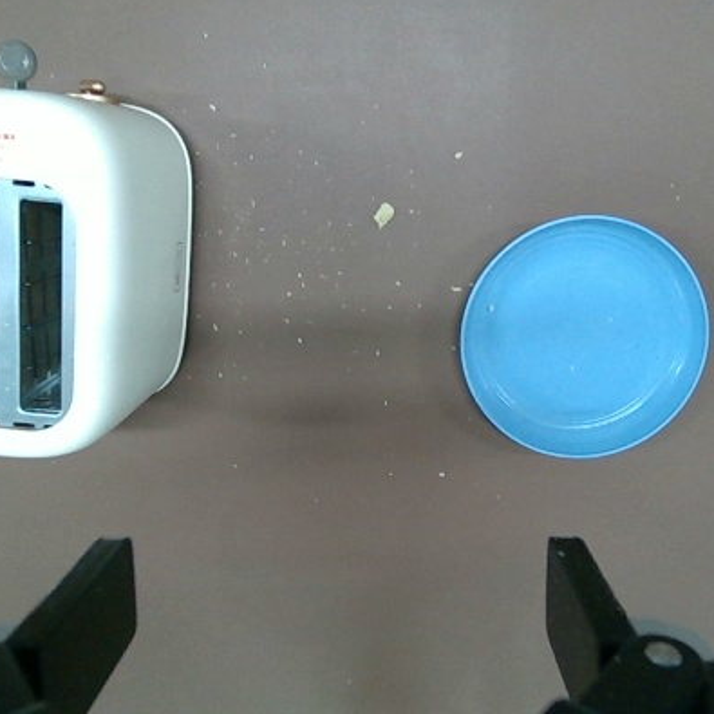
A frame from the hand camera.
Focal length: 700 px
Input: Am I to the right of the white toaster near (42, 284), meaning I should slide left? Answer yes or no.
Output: yes
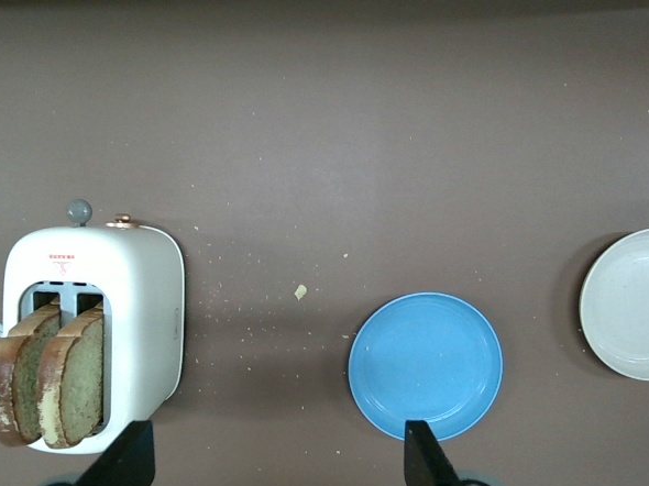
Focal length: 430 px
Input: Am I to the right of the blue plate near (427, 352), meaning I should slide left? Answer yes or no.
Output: no
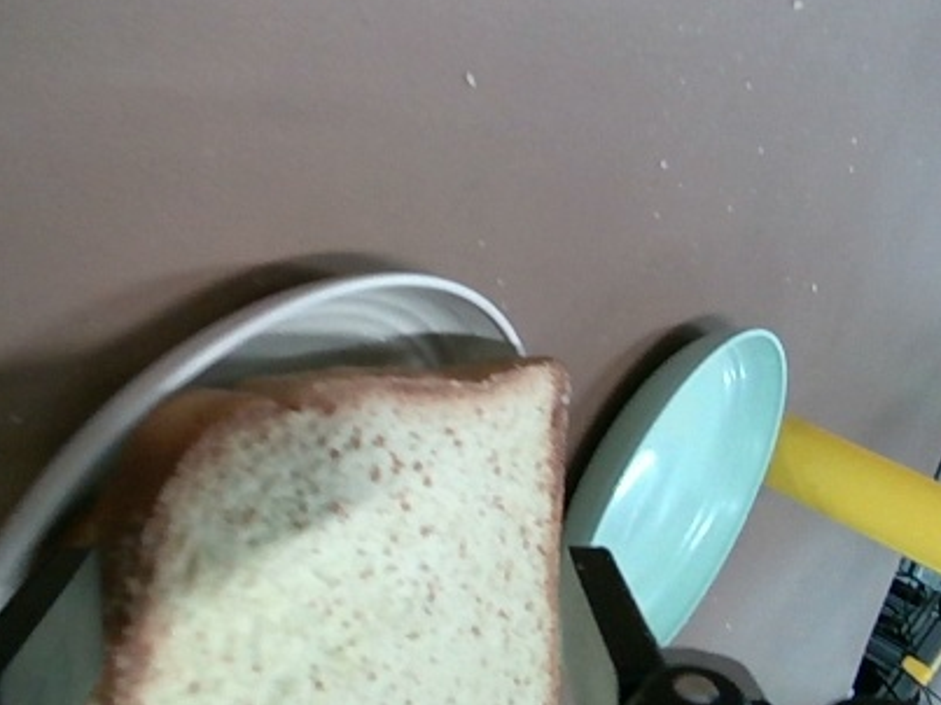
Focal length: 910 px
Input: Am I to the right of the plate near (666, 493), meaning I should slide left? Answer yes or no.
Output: no
